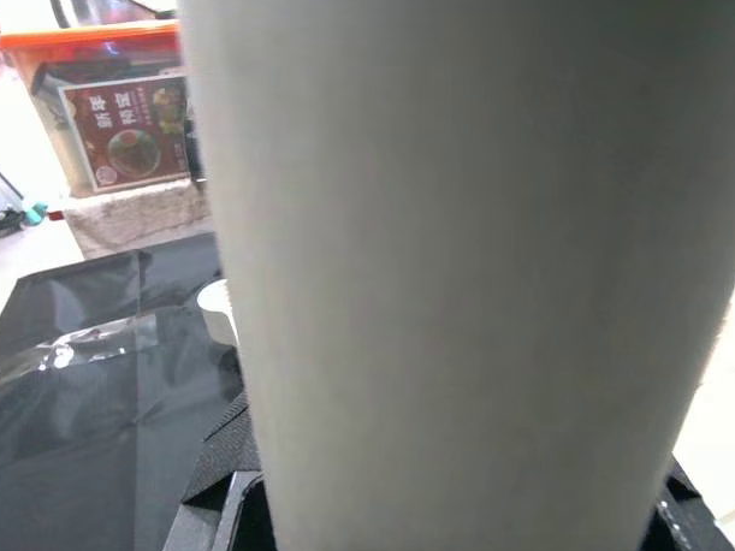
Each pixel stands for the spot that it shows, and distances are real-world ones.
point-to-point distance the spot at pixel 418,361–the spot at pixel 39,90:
108 centimeters
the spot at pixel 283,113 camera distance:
4 centimeters
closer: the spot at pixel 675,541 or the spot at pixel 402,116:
the spot at pixel 402,116
